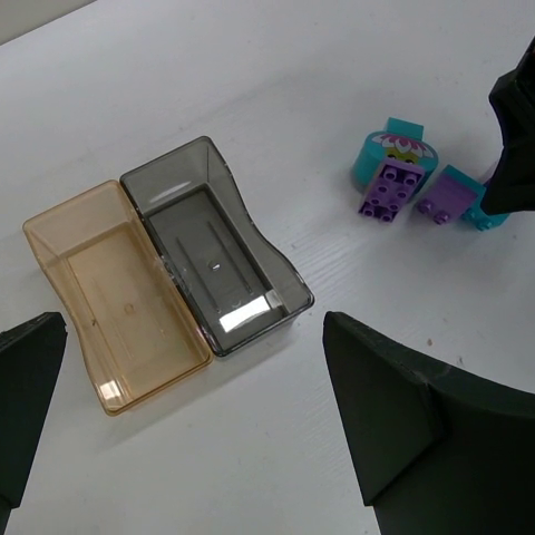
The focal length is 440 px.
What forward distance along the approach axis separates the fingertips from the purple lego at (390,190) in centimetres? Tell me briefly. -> Roughly 19.7 cm ahead of the tips.
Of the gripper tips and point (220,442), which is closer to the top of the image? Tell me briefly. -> The gripper tips are closer to the top edge than point (220,442).
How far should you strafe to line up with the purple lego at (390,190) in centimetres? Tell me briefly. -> 15.8 cm to the right.
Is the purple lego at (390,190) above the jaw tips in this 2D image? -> Yes.
